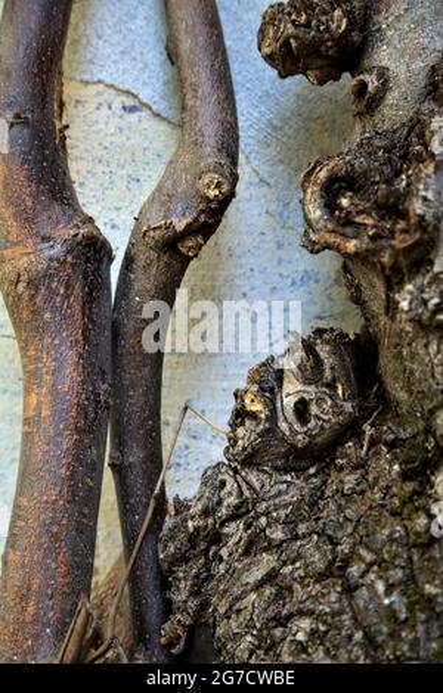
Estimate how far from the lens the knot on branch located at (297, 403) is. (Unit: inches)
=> 24.0 in
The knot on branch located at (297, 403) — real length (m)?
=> 0.075 m
